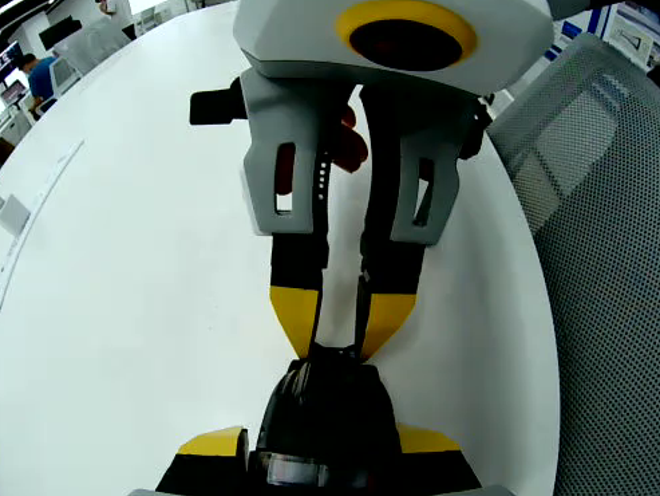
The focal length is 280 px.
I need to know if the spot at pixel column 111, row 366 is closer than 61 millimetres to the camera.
No.

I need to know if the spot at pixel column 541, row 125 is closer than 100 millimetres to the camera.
No.

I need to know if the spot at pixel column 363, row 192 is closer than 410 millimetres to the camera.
Yes.

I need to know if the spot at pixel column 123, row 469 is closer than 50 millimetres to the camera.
No.

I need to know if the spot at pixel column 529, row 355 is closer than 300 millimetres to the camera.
Yes.

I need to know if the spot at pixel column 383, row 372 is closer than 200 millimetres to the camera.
Yes.

